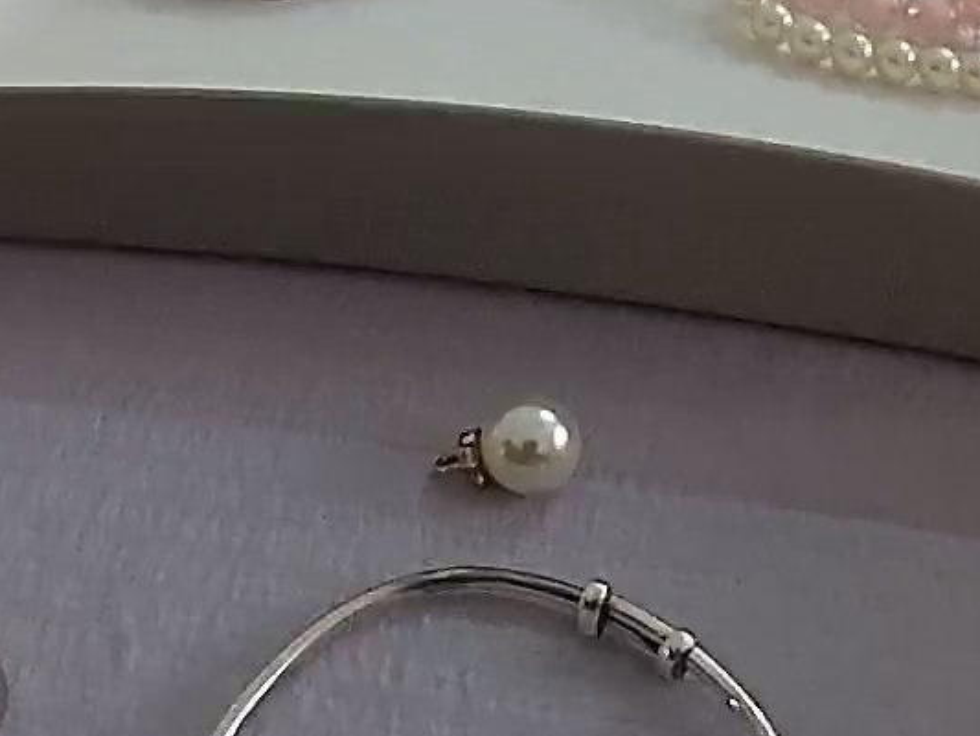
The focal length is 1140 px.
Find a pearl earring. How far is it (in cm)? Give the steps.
Location: (521, 455)
Endpoints: (464, 434), (578, 462)
Size in the image = √((578 − 464)² + (462 − 434)²) = 117 px
Actual size ≈ 1.6 cm
Depth = focal length × actual size ÷ size in the image = 1140 × 1.6 ÷ 117 = 15.6 cm
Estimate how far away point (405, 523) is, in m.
0.151
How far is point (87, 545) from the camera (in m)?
0.149
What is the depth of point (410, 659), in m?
0.138
